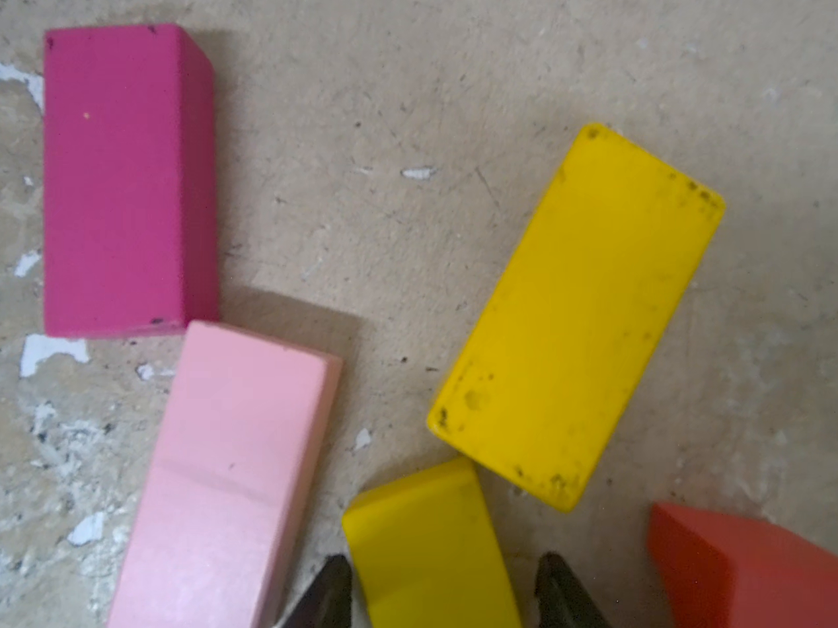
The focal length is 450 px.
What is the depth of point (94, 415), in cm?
10.3
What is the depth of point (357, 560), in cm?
8.6
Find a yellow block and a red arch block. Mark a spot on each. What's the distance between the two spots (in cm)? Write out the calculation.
Yellow block: at (546, 372), depth ≈ 7.5 cm
Red arch block: at (789, 623), depth ≈ 7.4 cm
Gap across the image ≈ 5.5 cm
Depth gap = 7.5 - 7.4 = 0.1 cm
Straight-line distance = sqrt(gap across the image^2 + depth gap^2) = sqrt(5.5^2 + 0.1^2) = 5.5 cm
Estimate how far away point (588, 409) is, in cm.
7.5
